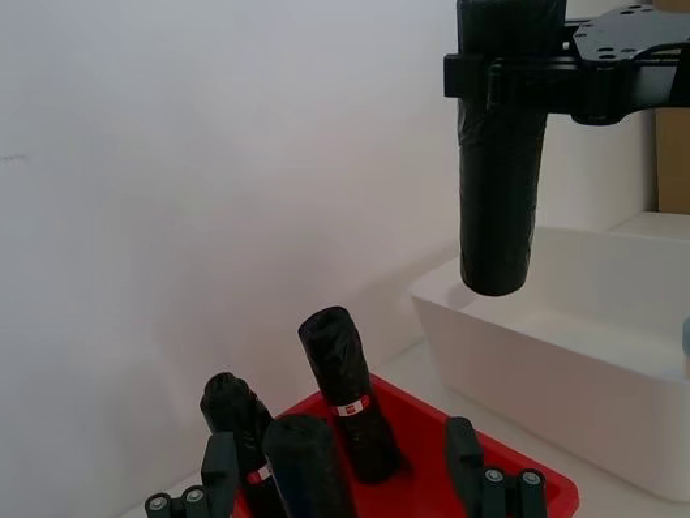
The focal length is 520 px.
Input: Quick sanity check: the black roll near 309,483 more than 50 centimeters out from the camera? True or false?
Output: false
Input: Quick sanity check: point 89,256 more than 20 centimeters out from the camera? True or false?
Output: true
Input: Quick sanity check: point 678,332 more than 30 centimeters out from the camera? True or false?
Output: true
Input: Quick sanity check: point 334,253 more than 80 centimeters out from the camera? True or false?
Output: false
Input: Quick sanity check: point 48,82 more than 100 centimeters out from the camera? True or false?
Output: false
